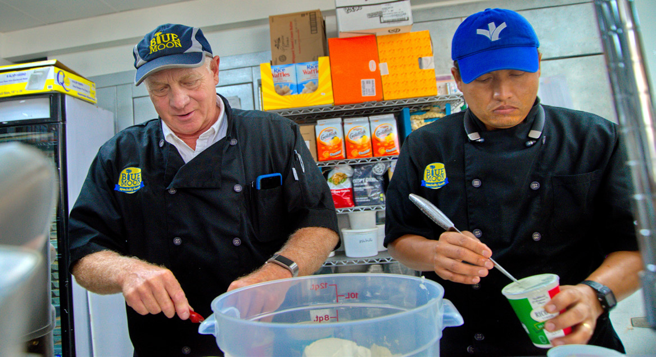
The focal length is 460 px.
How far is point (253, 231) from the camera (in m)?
1.130
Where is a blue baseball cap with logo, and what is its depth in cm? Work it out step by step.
Location: (494, 44)
Opposite edges: (451, 48), (537, 39)
Span in pixels = √((537 - 451)² + (48 - 39)²) = 86 px
True span ≈ 18.9 cm
Distance = focal length × true span / span in pixels = 460 × 18.9 / 86 = 101.1 cm
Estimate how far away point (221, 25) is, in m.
2.776
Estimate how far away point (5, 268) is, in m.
0.316
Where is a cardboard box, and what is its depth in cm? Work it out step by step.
Location: (297, 99)
Opposite edges: (262, 93), (332, 86)
Span in pixels = √((332 - 262)² + (93 - 86)²) = 70 px
True span ≈ 34.0 cm
Distance = focal length × true span / span in pixels = 460 × 34.0 / 70 = 223.4 cm
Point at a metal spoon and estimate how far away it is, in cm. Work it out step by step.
Location: (447, 224)
Opposite edges: (411, 193), (521, 284)
Span in pixels = √((521 - 411)² + (284 - 193)²) = 143 px
True span ≈ 29.0 cm
Distance = focal length × true span / span in pixels = 460 × 29.0 / 143 = 93.3 cm
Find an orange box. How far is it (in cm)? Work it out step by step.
Location: (354, 69)
Opposite edges: (351, 37), (358, 102)
Span in pixels = √((358 - 351)² + (102 - 37)²) = 65 px
True span ≈ 31.1 cm
Distance = focal length × true span / span in pixels = 460 × 31.1 / 65 = 220.1 cm
